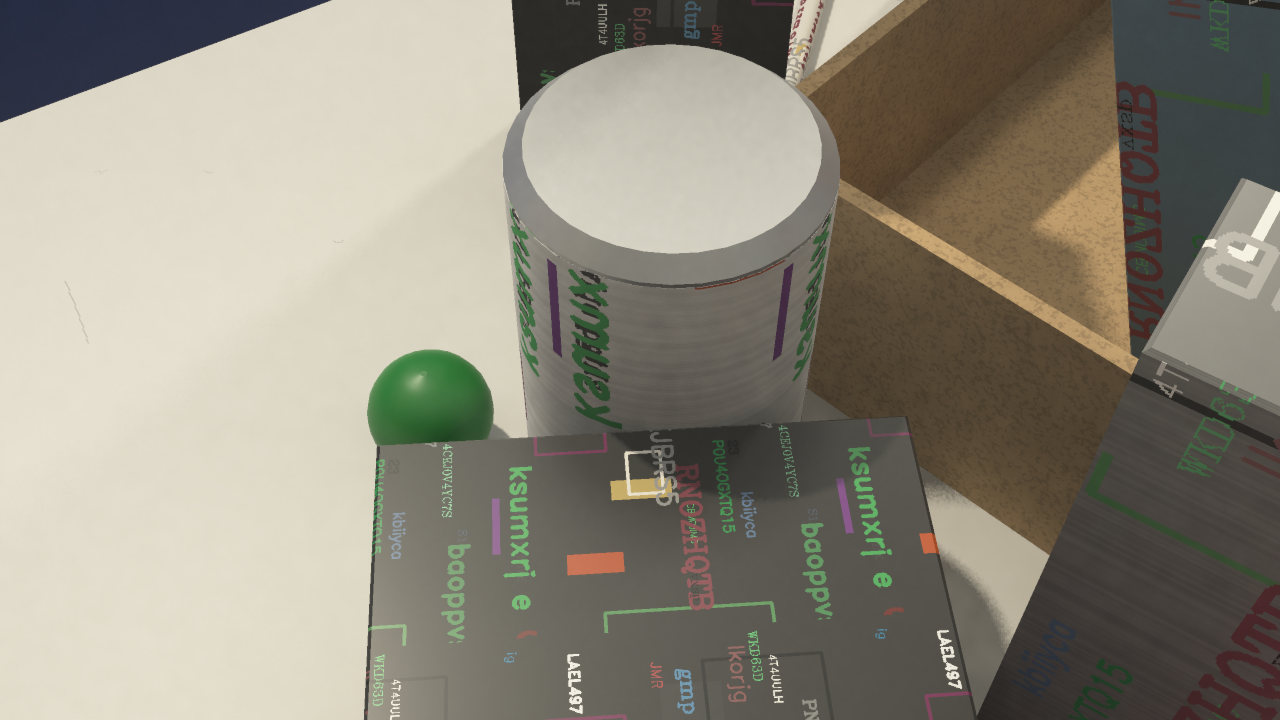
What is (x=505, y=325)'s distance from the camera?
1.336 ft

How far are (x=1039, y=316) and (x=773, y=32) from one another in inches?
3.84

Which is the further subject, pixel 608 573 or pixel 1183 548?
pixel 608 573

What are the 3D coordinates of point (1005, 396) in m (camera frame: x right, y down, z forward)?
(0.086, 0.009, 0.336)

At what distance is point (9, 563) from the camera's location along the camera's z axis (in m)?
0.359

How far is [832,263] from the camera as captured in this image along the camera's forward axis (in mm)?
352

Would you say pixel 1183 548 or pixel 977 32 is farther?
pixel 977 32

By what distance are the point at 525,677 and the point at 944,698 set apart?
76mm

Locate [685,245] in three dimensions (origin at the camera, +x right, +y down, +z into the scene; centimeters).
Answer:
(0.8, -2.1, 26.1)

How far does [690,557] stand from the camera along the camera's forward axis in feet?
0.906

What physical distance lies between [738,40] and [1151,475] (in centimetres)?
18.1

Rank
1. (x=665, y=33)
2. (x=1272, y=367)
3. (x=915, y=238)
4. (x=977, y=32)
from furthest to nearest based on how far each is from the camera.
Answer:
(x=977, y=32), (x=665, y=33), (x=915, y=238), (x=1272, y=367)

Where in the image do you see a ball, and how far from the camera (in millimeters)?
(429,400), 353 millimeters

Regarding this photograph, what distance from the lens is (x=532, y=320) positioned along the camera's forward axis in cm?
29.3

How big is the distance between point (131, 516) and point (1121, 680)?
245mm

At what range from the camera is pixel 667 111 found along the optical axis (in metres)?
0.283

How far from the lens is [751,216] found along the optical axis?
0.872 feet

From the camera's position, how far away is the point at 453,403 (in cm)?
35.5
